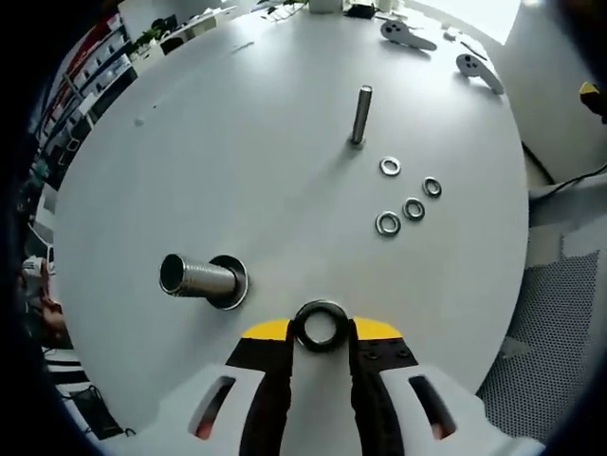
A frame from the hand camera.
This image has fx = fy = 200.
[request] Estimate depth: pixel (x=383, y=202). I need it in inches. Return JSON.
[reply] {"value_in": 5.8}
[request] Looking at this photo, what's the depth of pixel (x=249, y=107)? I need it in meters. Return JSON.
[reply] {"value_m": 0.187}
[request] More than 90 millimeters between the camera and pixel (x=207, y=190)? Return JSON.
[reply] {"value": true}
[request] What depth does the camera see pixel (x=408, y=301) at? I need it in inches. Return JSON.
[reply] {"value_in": 4.9}
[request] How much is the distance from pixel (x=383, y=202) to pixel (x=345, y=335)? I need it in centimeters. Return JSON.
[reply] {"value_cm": 9.9}
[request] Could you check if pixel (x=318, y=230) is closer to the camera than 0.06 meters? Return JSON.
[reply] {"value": false}
